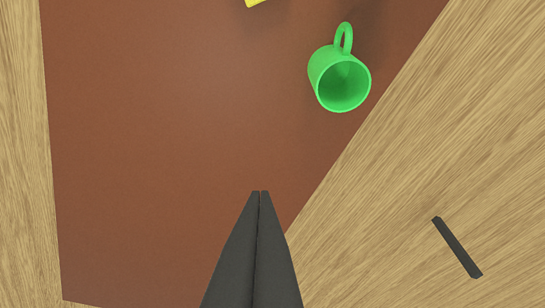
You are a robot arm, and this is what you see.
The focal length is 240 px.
### Of the mug seen at <340, 77> and the spot at pixel <47, 160>, which has the smaller depth? Answer in a sentence.
The mug seen at <340, 77> is closer to the camera.

### In the actual world, the spot at pixel <415, 71> is how far from the mug seen at <340, 77>? Tell me briefly.
Straight line: 1.11 meters.

### Give me the direct distance from the spot at pixel <277, 167> to the spot at pixel <10, 203>. Tell me briefly.
Roughly 2.42 meters.

### What's the range from the camera to the spot at pixel <125, 170>? Tell me briefly.
Roughly 0.53 meters.

### From the camera, how far is the spot at pixel <490, 178>? Tell me briefly.
1.65 meters, roughly.

### Which sits closer to the camera, the spot at pixel <415, 71> or the spot at pixel <413, 173>, in this frame? Tell me briefly.
the spot at pixel <415, 71>

### Which is closer to the camera if you compare the spot at pixel <277, 167> and the spot at pixel <10, 203>? Answer in a sentence.
The spot at pixel <277, 167> sits closer.

